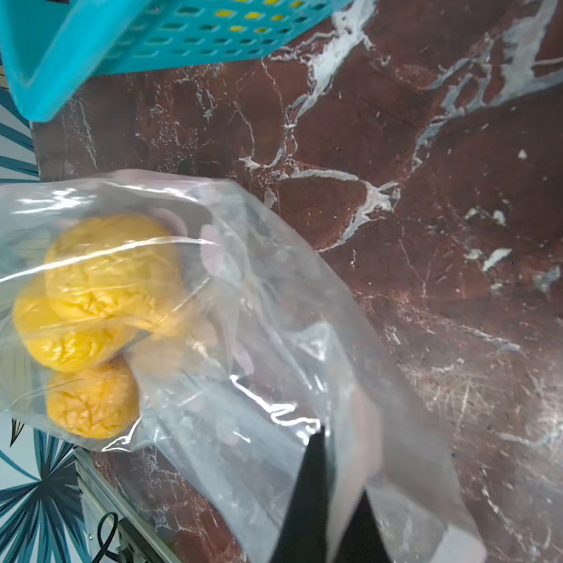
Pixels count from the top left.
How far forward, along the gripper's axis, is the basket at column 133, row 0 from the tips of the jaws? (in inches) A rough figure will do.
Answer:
Around 1 inch.
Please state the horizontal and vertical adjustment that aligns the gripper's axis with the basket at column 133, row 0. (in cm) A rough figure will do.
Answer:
Go 4 centimetres to the left and 10 centimetres up.
